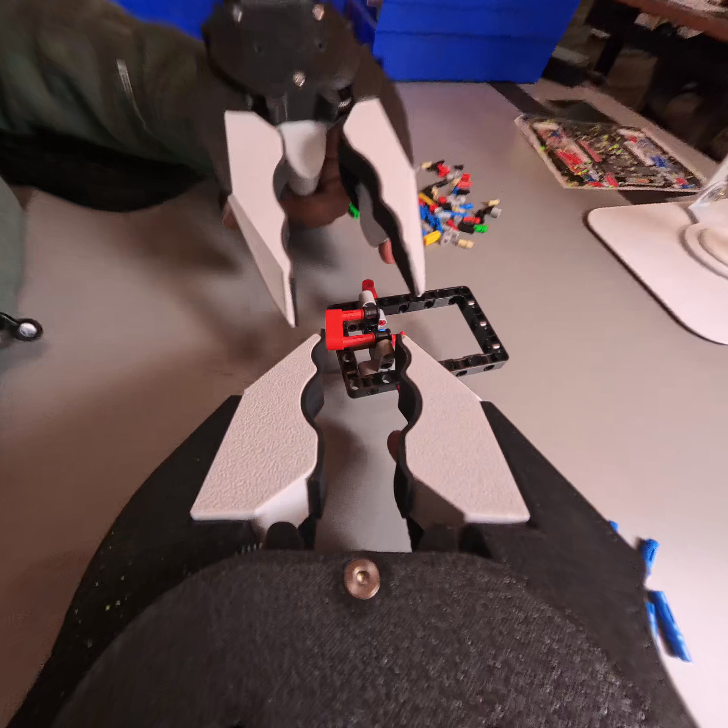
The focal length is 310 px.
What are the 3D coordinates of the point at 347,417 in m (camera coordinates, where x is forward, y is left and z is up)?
(0.175, 0.010, -0.031)

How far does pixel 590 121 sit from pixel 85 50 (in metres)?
0.576

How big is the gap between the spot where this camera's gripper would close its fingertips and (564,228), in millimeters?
263

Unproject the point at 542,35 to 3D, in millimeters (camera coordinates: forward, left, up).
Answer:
(440, -258, 473)

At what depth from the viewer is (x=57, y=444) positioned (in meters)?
0.154

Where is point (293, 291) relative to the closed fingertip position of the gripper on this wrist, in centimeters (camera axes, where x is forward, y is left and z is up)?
(-0.9, 3.3, 2.0)

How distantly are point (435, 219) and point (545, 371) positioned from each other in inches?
6.40

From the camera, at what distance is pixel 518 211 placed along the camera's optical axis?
0.987 feet

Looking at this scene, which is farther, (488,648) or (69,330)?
(69,330)

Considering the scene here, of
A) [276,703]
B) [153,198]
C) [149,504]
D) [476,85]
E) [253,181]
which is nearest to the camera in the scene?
[276,703]

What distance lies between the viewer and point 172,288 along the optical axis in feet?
0.698

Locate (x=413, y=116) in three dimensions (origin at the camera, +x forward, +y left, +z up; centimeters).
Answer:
(39.5, -6.3, 31.9)

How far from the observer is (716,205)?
32.7 centimetres

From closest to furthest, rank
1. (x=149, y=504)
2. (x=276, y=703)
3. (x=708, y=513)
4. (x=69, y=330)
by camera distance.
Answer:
(x=276, y=703)
(x=149, y=504)
(x=708, y=513)
(x=69, y=330)

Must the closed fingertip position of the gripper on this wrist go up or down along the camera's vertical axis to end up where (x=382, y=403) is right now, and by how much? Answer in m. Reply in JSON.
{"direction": "down", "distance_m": 0.038}

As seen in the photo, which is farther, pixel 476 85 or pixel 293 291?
pixel 476 85

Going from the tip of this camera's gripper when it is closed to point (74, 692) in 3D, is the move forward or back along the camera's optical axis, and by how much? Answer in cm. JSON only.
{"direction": "back", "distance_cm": 11.3}

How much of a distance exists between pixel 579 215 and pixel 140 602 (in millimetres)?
406

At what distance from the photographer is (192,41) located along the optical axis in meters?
0.206

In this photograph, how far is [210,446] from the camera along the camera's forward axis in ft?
0.253

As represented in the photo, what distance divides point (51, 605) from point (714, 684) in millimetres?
275

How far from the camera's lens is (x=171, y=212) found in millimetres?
255

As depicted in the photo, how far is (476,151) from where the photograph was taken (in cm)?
35.9

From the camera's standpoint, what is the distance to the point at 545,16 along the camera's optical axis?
16.56 inches

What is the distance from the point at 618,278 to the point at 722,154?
2.126 m

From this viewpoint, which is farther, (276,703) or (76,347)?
(76,347)

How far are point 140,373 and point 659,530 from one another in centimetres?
29.5
